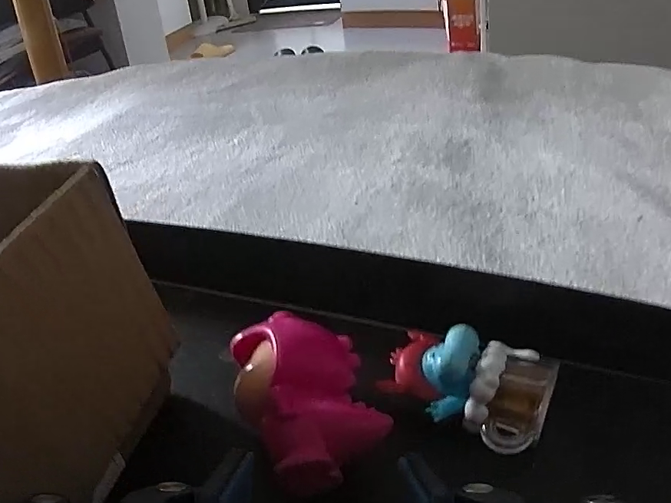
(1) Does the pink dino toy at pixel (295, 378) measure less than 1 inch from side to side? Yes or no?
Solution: no
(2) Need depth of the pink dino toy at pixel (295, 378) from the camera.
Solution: It's roughly 17.8 centimetres from the lens.
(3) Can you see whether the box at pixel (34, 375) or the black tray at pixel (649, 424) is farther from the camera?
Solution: It's the black tray.
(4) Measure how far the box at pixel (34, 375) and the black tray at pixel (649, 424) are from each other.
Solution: I'd say 19.8 centimetres.
